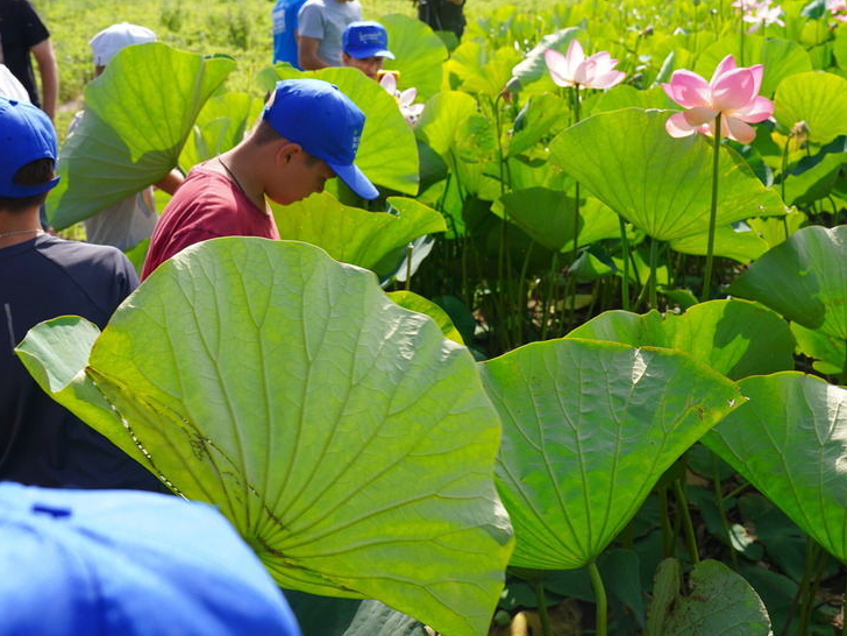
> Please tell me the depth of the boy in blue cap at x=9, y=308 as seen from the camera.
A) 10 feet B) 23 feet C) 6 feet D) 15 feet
C) 6 feet
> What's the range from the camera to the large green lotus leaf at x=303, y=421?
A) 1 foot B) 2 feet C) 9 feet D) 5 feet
D) 5 feet
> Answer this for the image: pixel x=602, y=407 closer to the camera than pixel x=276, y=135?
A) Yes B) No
A) Yes
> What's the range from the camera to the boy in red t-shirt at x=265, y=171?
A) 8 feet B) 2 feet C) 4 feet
A) 8 feet
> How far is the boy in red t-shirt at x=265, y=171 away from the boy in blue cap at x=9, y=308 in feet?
2 feet
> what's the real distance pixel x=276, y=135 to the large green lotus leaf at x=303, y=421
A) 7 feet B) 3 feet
B) 3 feet
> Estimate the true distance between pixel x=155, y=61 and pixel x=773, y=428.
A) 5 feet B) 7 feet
A) 5 feet
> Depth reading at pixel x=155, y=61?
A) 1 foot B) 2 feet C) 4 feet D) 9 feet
D) 9 feet
